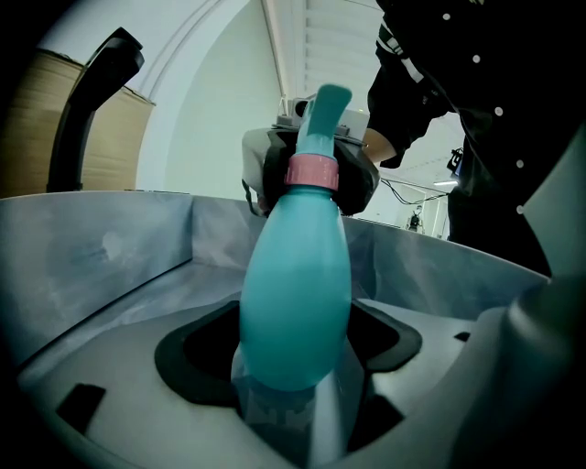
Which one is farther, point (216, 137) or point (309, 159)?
point (216, 137)

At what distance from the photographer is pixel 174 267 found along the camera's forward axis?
8.08 inches

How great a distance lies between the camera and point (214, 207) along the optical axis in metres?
0.234

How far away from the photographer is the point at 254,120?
1073 mm

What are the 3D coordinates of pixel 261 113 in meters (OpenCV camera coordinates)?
(-0.341, -1.262, 1.160)

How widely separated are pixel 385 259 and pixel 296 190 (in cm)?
19.2

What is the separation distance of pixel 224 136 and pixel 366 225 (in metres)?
1.040

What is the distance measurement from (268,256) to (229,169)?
3.542 ft

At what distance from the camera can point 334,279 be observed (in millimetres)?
61

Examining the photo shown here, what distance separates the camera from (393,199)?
346.1 cm

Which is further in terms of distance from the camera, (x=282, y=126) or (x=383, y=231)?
(x=383, y=231)

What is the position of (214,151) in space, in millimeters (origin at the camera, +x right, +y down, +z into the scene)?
(-496, -513, 723)

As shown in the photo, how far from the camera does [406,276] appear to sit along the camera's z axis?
5.37 inches

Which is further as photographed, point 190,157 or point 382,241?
point 190,157

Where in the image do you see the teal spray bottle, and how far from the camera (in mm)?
(293, 292), 57 mm

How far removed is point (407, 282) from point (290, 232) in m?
0.165

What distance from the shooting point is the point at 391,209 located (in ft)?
11.612

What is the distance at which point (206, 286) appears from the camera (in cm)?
18.8
